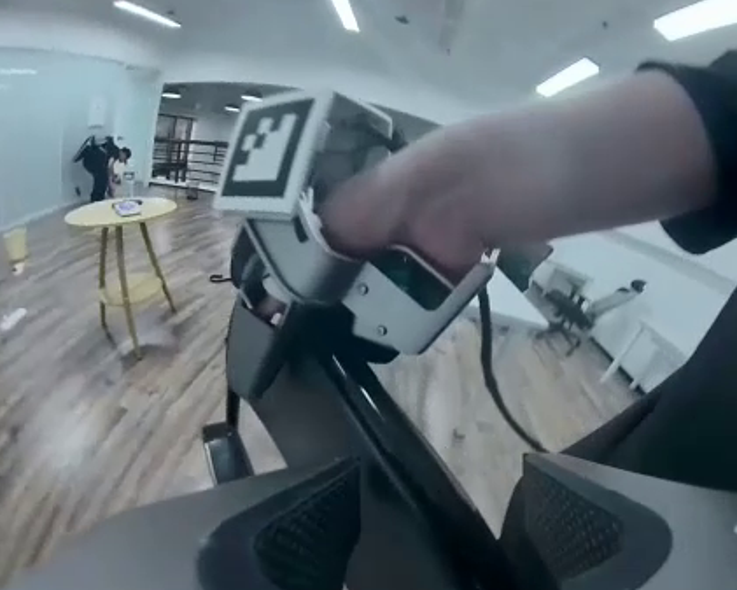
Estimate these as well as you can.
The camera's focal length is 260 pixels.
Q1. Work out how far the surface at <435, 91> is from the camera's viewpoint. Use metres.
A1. 3.72 meters.

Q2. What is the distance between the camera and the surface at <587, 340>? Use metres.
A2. 2.49 meters.

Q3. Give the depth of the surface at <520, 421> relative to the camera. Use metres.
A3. 1.24 meters.

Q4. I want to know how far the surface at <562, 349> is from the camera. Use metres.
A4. 2.18 meters.

